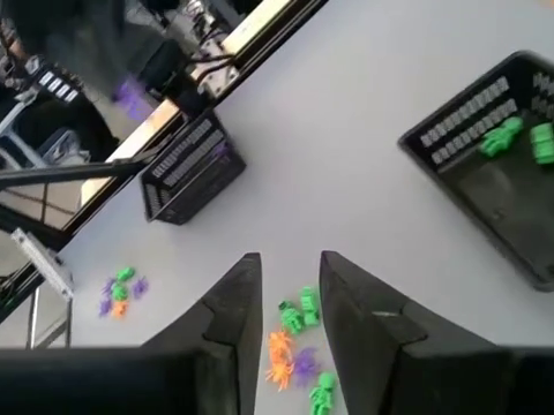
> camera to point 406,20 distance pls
456 mm
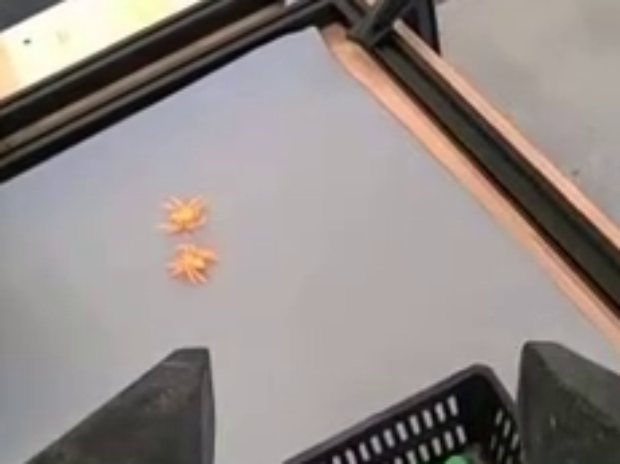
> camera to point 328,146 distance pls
596 mm
